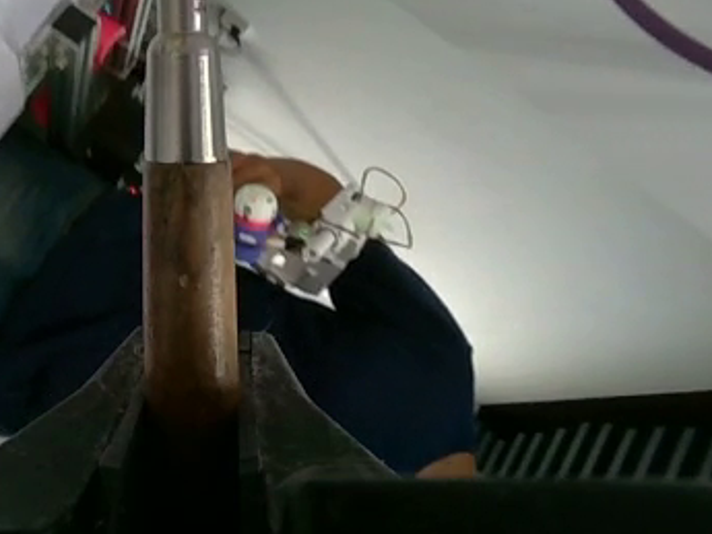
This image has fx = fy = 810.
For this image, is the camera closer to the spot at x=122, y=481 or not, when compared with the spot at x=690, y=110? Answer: Yes
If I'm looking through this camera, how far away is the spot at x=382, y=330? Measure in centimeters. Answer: 95.6 cm
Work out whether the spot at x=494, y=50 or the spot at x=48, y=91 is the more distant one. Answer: The spot at x=494, y=50
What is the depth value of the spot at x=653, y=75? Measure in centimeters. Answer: 109.6 cm
